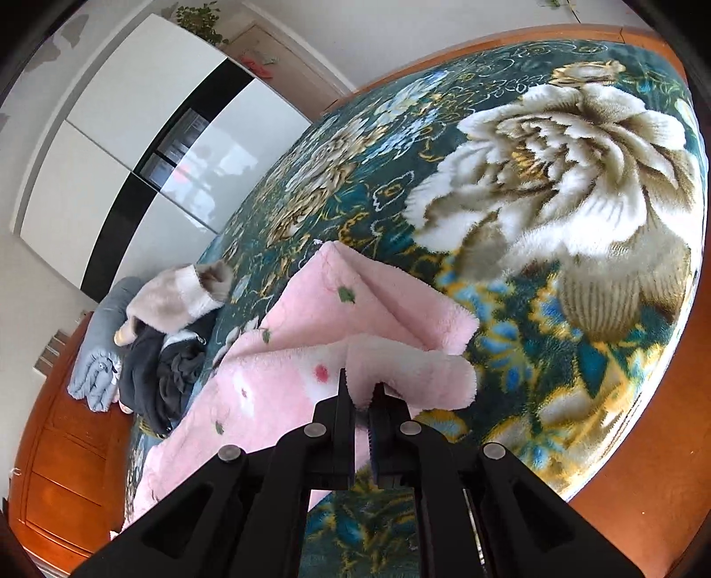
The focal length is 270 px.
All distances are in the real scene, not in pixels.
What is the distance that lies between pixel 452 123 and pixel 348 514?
0.348m

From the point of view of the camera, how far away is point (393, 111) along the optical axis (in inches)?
15.74

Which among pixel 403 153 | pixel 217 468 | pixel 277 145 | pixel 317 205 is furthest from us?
pixel 277 145

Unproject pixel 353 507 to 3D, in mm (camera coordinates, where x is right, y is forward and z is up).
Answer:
(-1, 120, -111)

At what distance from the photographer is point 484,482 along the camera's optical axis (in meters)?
0.055

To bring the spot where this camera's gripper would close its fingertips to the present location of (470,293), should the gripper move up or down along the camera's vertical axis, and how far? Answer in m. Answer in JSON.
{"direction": "up", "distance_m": 0.043}

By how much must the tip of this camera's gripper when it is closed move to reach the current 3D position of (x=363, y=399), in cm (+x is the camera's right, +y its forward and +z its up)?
(0.2, -3.1, 0.2)

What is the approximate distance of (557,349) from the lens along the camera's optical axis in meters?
0.094

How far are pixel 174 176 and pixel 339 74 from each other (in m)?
2.260

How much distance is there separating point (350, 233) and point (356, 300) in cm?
11.6

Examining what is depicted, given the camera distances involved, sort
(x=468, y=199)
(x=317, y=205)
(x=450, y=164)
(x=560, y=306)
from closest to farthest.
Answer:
(x=560, y=306), (x=468, y=199), (x=450, y=164), (x=317, y=205)

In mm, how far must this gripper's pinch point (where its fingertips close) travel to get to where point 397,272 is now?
66

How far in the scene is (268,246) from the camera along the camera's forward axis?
461mm

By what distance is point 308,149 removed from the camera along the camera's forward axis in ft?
2.571

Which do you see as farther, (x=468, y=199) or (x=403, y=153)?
(x=403, y=153)

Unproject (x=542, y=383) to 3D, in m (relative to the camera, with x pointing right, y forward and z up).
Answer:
(0.080, 0.093, -0.033)

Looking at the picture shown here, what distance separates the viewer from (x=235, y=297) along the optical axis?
45.9 cm

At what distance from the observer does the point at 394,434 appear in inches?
3.05

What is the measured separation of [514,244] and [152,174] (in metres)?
2.121

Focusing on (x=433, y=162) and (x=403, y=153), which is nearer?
(x=433, y=162)

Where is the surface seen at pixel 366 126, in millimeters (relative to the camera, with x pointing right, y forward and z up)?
(23, 455, 354)

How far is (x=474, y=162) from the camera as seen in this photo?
178 mm

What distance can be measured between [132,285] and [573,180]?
6.051ft

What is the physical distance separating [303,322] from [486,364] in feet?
0.403

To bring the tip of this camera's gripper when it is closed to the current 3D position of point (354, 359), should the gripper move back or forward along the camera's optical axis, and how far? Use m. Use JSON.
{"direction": "back", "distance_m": 0.025}

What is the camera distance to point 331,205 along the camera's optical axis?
33.8 centimetres

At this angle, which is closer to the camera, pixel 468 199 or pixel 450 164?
pixel 468 199
